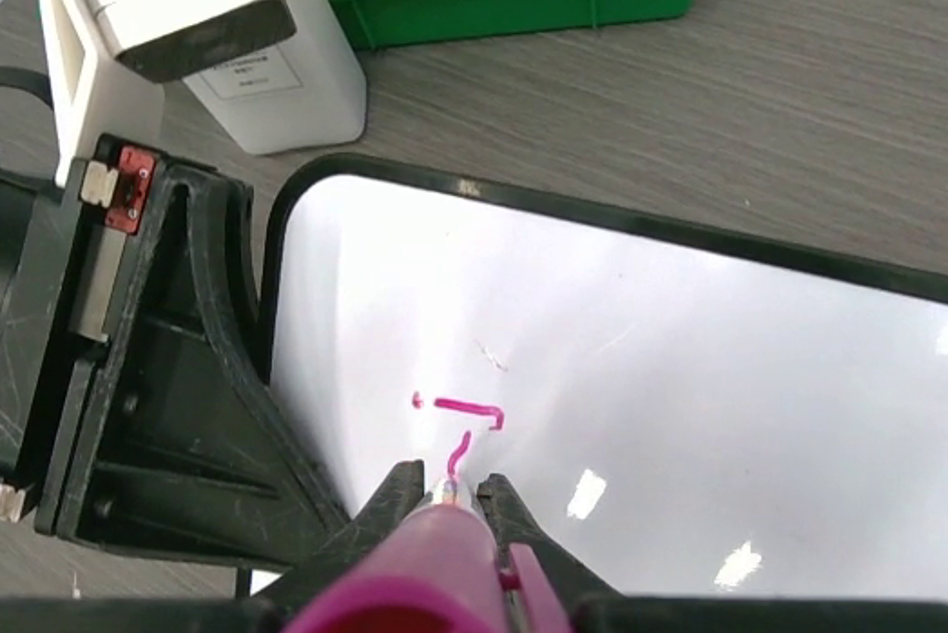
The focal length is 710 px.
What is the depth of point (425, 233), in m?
0.18
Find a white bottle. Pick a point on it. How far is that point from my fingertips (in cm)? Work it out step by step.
Where the fingertips would meet: pixel (449, 488), depth ≈ 14.9 cm
White bottle: pixel (289, 95), depth ≈ 35.4 cm
Forward = object depth - fingertip depth = 35.4 - 14.9 = 20.5 cm
Right of the fingertips ≈ -8.4 cm
Down from the fingertips ≈ -17.2 cm
Straight-line distance = sqrt(forward^2 + right^2 + down^2) = sqrt(20.5^2 + (-8.4)^2 + (-17.2)^2) = 28.0 cm
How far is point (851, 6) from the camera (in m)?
0.35
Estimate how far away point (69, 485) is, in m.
0.17
